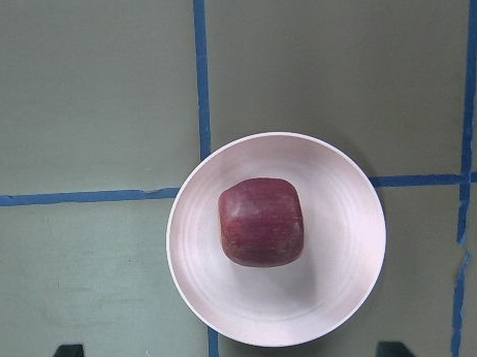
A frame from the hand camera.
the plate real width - 196 mm.
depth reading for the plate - 465 mm.
